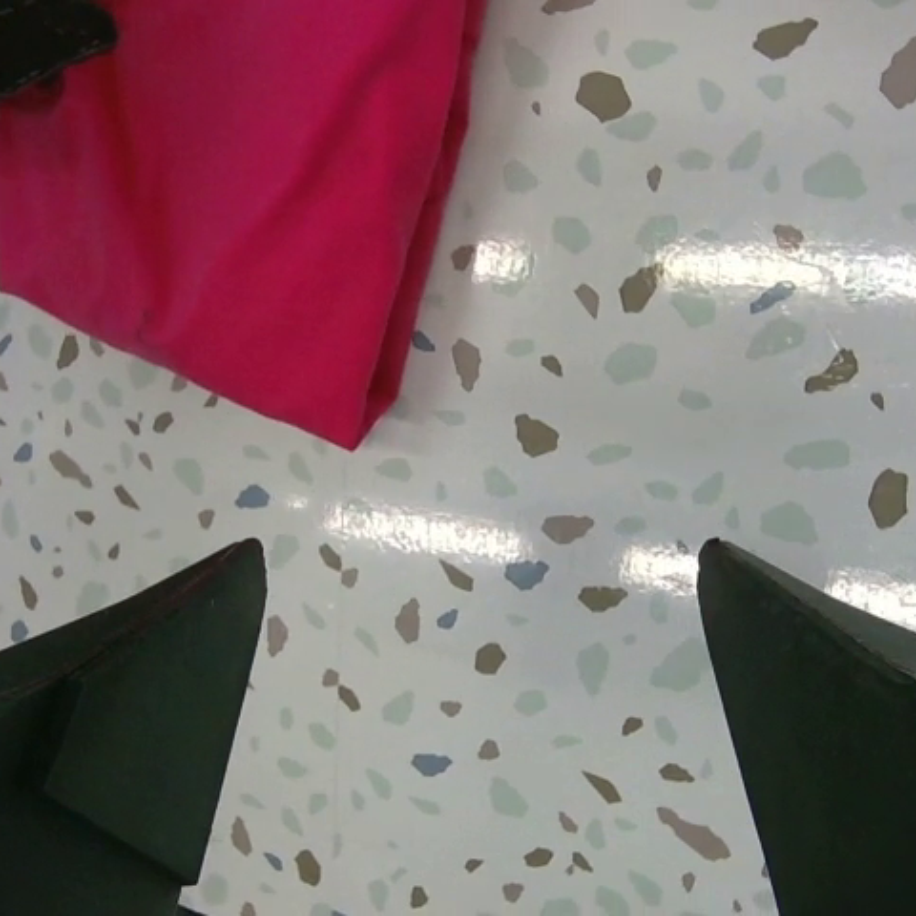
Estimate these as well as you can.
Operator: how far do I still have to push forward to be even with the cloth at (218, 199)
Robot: Approx. 7.2 inches.
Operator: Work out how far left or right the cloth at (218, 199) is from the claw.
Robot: Left: 4.1 inches.
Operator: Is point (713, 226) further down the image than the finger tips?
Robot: No.
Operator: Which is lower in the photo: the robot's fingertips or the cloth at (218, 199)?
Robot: The robot's fingertips.
